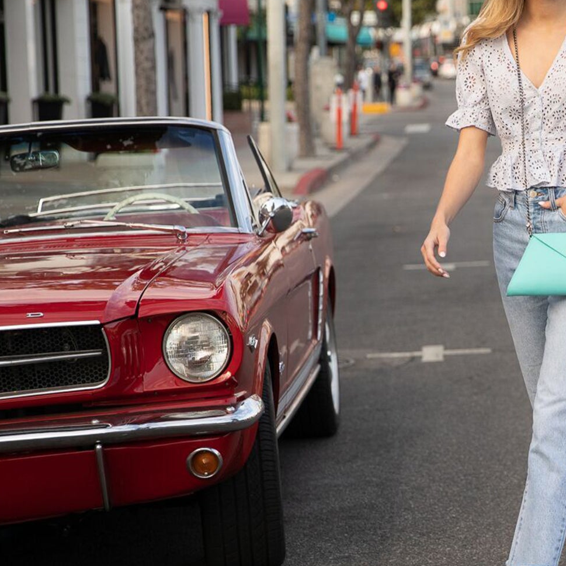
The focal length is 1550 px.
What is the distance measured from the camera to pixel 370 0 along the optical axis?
77693 mm

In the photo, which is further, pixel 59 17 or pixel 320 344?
pixel 59 17

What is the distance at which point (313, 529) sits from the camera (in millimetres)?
5342

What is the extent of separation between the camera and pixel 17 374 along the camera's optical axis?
4396mm

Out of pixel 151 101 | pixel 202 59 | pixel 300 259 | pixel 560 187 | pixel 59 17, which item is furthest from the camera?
pixel 202 59

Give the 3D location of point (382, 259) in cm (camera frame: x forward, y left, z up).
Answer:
(1431, -93, 22)

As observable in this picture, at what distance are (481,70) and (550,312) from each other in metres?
0.66

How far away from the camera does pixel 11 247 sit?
17.5ft

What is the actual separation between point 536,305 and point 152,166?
2328mm

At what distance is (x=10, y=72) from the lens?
26519 mm

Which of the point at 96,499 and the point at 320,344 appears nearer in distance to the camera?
the point at 96,499

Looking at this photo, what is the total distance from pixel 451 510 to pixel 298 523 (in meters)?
0.55

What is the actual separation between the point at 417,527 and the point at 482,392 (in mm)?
2543

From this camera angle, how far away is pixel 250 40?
2475 inches

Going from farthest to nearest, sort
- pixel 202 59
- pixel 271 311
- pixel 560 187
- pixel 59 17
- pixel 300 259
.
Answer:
pixel 202 59 → pixel 59 17 → pixel 300 259 → pixel 271 311 → pixel 560 187

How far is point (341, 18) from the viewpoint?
76968mm

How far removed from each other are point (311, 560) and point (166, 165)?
1.76 m

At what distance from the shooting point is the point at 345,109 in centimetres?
3896

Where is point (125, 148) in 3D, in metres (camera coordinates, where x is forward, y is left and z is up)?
(5.97, 0.60, 0.52)

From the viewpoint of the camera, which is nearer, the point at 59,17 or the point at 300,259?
the point at 300,259

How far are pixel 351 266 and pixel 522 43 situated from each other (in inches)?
387

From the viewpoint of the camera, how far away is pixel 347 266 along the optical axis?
13.8 meters

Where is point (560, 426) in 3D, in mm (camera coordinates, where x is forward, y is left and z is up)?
(3906, -704, -363)
